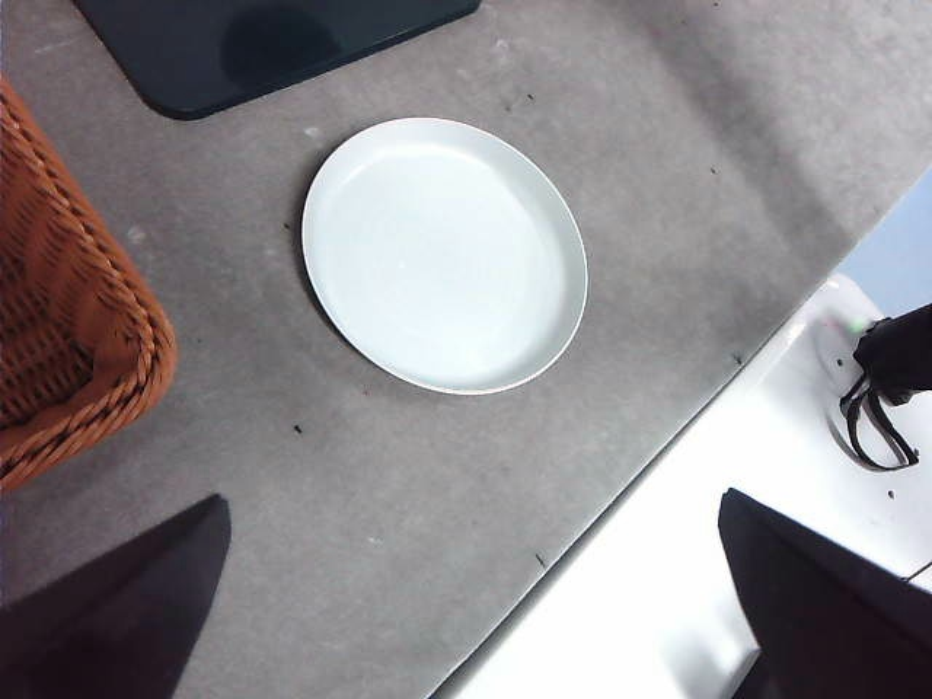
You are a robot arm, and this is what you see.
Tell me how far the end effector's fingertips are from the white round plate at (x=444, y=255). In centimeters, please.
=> 31.7
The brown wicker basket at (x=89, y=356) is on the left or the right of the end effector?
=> left
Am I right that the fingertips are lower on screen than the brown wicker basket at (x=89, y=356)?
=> yes
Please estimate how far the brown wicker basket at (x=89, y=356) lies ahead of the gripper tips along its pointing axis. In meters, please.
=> 0.197
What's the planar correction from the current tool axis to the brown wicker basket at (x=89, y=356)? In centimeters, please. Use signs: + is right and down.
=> -19.0, 4.5
